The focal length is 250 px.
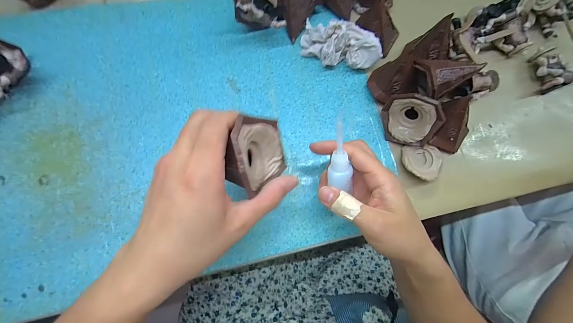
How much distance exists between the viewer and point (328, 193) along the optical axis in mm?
232

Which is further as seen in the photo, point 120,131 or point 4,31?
point 4,31

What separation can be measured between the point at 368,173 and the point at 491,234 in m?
0.397

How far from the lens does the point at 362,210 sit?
0.214 m

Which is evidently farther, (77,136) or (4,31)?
(4,31)

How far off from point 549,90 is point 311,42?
1.076ft

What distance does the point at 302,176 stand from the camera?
30.9 cm

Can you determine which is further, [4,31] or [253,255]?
[4,31]

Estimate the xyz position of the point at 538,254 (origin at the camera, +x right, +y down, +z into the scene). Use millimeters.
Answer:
(426, 157, 423)

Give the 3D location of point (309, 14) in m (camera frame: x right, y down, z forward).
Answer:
(0.031, -0.199, 0.340)

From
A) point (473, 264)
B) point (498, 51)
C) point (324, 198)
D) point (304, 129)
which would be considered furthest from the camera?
point (473, 264)

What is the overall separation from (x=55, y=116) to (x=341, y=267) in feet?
1.560

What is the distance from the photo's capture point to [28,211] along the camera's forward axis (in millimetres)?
294

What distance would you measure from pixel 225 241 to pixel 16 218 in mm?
295

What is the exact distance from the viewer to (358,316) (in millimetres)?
373

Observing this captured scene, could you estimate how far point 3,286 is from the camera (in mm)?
274

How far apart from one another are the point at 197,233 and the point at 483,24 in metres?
0.418

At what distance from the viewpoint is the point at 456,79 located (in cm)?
28.5

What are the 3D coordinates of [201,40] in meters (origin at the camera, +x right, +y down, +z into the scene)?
(-0.120, -0.169, 0.351)

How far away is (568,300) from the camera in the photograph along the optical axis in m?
0.284

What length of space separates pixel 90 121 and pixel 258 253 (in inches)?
10.63

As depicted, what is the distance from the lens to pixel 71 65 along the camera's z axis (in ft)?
1.106

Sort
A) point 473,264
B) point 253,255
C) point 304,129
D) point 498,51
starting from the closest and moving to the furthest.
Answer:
point 253,255 → point 304,129 → point 498,51 → point 473,264
